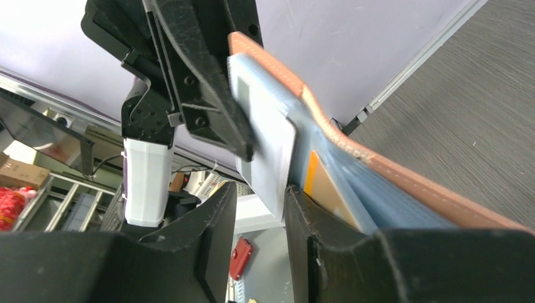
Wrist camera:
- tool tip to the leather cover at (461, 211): 0.095 meters.
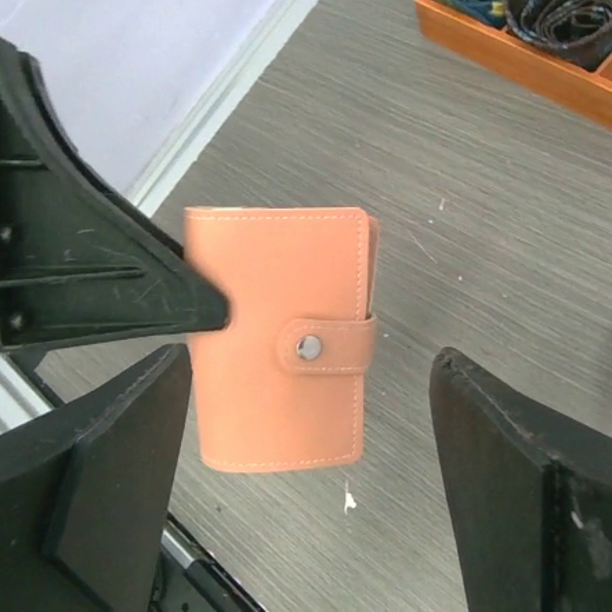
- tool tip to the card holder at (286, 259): 0.076 meters.
